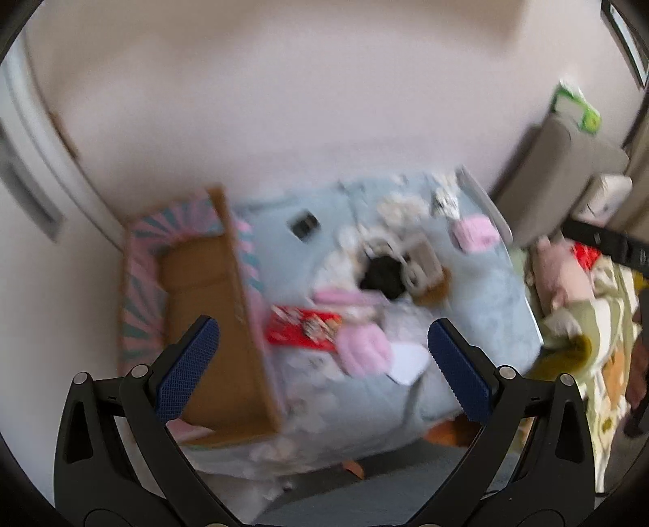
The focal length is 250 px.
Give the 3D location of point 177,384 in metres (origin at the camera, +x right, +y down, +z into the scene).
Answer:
(-0.049, 0.040, 0.066)

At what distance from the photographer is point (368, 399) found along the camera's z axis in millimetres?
273

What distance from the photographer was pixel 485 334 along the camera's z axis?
303 millimetres

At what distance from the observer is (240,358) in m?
0.303

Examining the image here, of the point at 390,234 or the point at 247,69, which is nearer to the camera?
the point at 247,69

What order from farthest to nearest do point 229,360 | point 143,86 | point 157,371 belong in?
point 229,360 > point 143,86 > point 157,371

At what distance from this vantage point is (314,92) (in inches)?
10.82

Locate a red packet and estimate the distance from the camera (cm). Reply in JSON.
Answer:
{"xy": [304, 328], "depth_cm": 30.6}

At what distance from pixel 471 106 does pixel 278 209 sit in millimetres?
408

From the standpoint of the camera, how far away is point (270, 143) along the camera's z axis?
1.077 ft

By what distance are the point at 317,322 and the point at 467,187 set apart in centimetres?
39.3

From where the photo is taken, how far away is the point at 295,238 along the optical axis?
399 millimetres

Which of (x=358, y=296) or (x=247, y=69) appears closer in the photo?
(x=247, y=69)

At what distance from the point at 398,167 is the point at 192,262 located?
0.406 meters

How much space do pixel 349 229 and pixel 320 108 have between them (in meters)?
0.195

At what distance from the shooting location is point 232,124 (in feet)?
0.921

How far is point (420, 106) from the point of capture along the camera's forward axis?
0.325m

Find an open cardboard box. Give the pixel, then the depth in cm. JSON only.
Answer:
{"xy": [226, 358], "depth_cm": 30.3}

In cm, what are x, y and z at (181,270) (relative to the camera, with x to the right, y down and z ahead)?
(-22.9, 1.2, 35.7)
